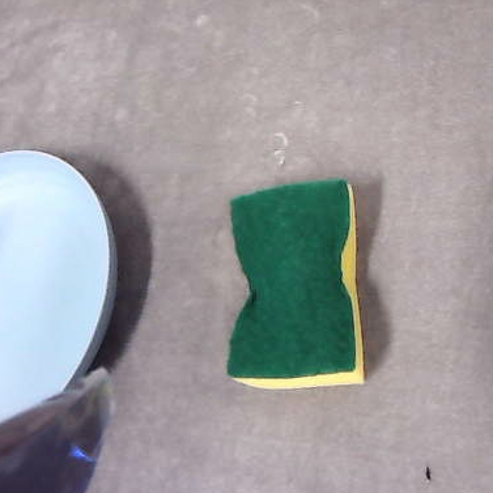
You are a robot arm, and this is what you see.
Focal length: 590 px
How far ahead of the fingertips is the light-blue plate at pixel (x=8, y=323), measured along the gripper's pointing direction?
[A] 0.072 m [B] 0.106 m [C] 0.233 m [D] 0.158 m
C
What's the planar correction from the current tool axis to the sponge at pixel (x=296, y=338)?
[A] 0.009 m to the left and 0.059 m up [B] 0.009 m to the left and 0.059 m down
B
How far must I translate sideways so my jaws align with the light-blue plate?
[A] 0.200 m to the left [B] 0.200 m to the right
A
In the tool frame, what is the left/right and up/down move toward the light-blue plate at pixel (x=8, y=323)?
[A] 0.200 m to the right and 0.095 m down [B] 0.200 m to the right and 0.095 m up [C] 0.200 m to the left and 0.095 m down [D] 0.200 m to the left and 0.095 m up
C
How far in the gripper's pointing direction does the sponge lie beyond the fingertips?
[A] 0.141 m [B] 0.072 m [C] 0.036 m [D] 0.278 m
A
